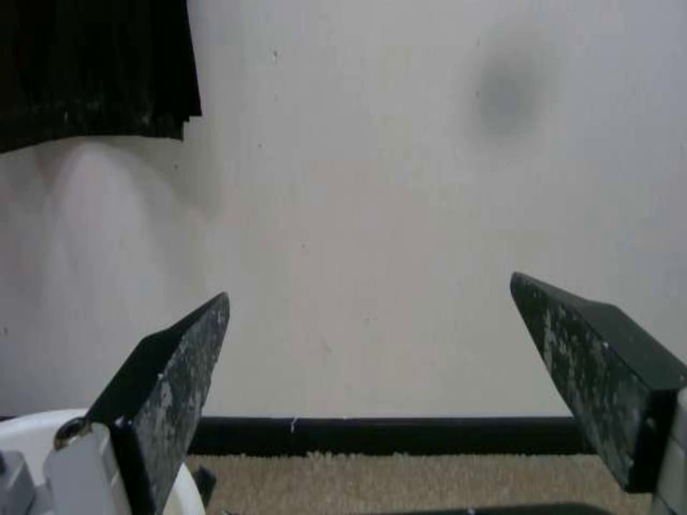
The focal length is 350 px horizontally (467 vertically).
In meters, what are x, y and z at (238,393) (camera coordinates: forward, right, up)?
(0.564, -0.168, -0.162)

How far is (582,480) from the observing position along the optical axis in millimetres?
511

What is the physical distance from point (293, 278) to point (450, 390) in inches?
11.68

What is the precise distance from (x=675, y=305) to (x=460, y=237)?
366mm

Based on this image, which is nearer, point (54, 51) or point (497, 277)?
point (54, 51)

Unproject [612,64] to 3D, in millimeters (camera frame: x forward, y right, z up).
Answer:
(427, 338, 184)

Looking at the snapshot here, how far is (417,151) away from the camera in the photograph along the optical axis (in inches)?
17.84

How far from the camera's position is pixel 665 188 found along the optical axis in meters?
0.478

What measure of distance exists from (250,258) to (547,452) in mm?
513

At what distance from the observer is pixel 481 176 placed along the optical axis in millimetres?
466

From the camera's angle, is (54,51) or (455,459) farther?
(455,459)

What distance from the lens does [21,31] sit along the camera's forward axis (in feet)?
1.148

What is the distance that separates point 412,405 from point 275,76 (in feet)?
1.425

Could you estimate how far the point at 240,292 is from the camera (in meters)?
0.508

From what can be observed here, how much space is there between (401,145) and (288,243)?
182 millimetres

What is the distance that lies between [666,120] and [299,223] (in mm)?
496

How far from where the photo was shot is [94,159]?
0.440 meters

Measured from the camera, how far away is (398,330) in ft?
1.766

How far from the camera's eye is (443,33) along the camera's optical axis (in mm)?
411

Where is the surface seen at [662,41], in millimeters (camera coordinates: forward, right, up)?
(420, 393, 202)

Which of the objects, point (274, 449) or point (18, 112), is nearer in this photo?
point (18, 112)
